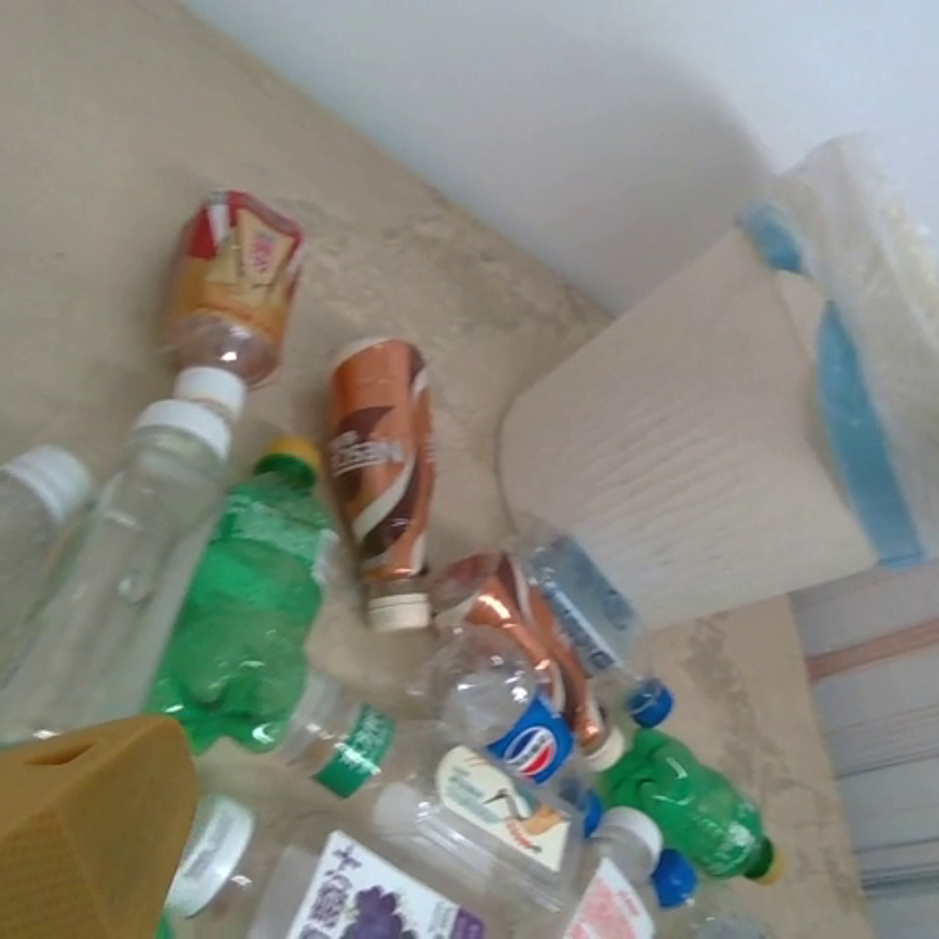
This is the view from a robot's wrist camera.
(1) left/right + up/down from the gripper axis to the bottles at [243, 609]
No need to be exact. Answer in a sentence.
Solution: The gripper should go 13 cm to the left and 12 cm down.
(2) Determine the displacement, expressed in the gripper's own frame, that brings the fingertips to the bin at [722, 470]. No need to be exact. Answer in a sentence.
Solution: It's 9 cm to the right, 13 cm down and 33 cm forward in the gripper's frame.
